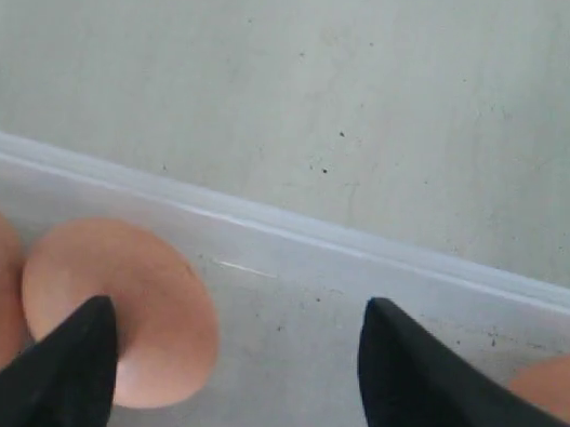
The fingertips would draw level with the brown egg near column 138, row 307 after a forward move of 14 mm.
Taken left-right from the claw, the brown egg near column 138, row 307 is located 26 mm to the left.
